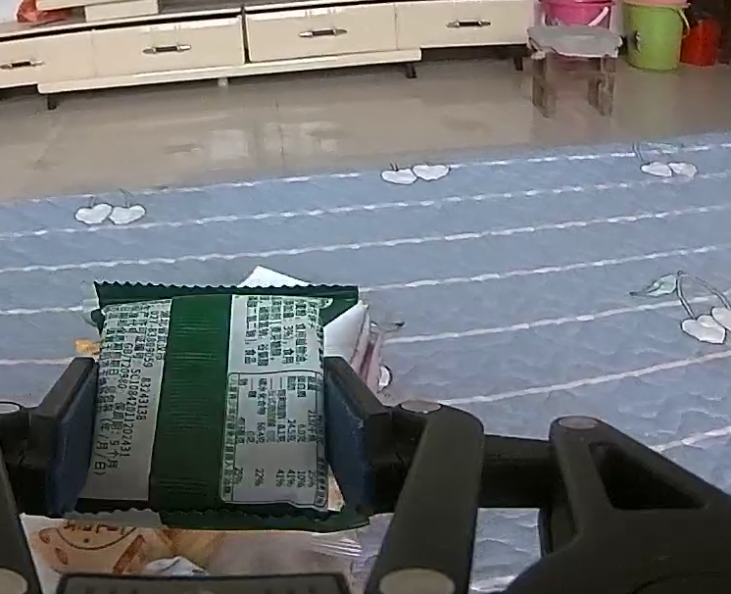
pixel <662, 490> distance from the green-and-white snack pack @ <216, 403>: 2.9 in.
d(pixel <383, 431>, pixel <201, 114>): 95.1 in.
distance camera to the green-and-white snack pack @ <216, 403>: 4.8 in.
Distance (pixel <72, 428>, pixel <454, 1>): 101.5 in.
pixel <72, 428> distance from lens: 4.0 in.
